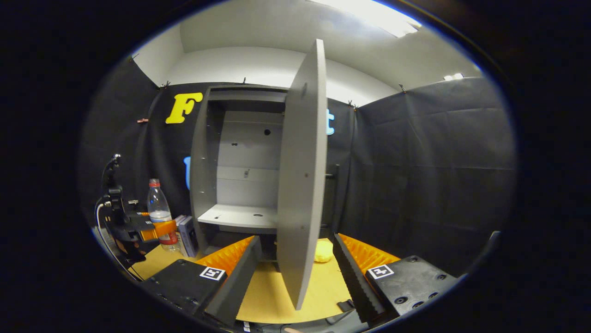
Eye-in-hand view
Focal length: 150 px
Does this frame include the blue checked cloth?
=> no
Tell me which of pixel (317, 188) and the door at (300, 185) is more distant from the lens.
=> the door at (300, 185)
What's the range from the camera to pixel (193, 116), in cm? No need to be exact.
=> 79 cm
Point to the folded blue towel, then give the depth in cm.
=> not in view
